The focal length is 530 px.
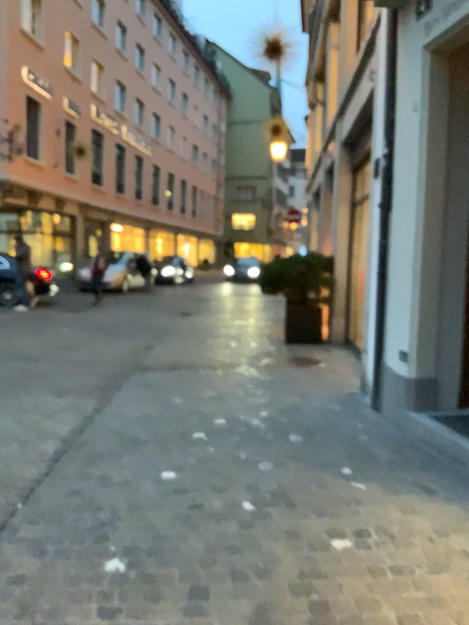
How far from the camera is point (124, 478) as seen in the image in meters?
3.09

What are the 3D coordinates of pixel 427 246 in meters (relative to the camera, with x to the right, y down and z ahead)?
(1.42, -0.43, 3.85)

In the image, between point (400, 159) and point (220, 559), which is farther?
point (400, 159)

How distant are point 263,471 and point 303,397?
5.85 feet

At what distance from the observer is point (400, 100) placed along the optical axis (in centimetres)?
405

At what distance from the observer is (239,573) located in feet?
7.09

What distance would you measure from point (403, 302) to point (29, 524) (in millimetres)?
2927

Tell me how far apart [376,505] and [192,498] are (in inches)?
38.0

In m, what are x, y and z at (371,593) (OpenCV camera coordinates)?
(0.53, 1.10, 2.02)

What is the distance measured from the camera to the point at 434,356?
397cm

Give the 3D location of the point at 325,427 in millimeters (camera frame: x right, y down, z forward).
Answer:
(700, 933, 4039)

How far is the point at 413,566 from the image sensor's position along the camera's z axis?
2.20m

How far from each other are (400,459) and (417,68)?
2732 mm

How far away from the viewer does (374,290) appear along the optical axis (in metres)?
4.64

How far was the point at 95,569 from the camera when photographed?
2195 millimetres

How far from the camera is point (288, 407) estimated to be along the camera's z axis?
15.0ft

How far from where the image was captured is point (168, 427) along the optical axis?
4047 mm

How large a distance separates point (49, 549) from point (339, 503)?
1.44 metres

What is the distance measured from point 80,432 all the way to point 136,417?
0.52 metres
